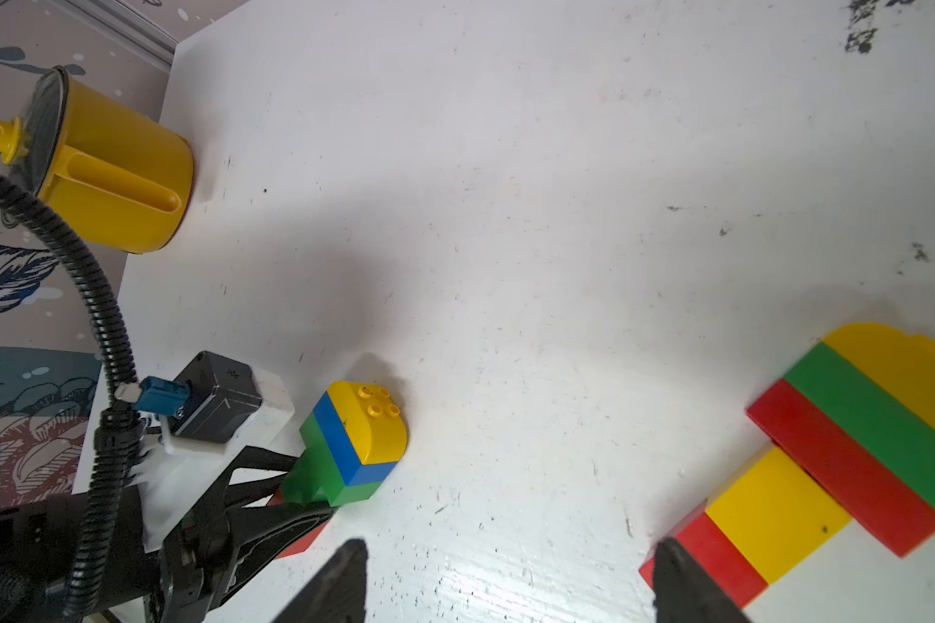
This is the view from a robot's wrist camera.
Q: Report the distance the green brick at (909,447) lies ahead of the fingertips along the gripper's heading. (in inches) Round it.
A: ~2 inches
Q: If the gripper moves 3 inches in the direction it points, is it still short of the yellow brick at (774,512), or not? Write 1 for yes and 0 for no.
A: 0
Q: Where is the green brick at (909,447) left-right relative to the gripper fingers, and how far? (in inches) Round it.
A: right by 5 inches
